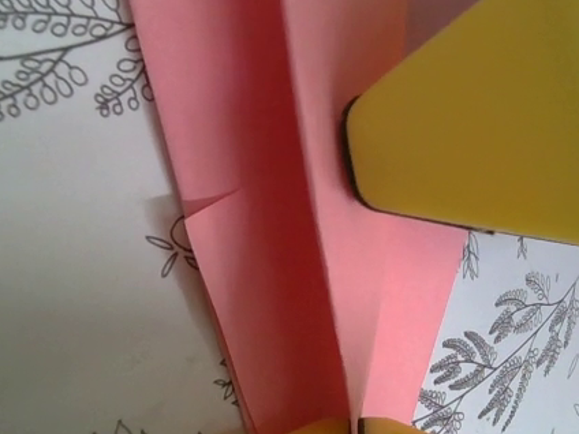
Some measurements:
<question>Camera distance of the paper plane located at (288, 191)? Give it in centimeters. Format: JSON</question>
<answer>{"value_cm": 8.8}</answer>
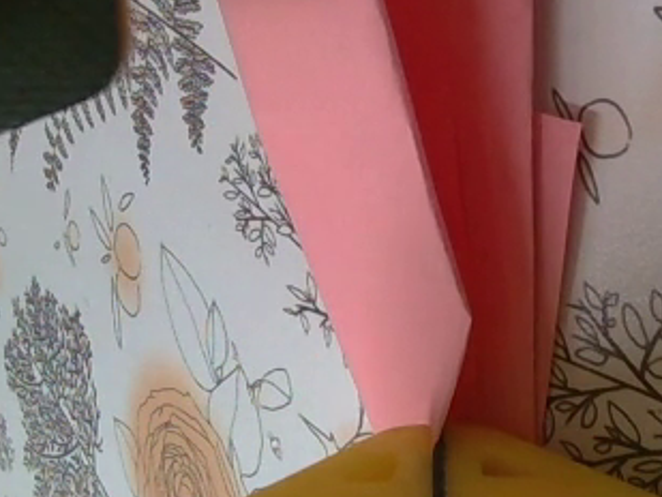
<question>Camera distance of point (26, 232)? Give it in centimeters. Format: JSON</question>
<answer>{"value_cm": 20.0}</answer>
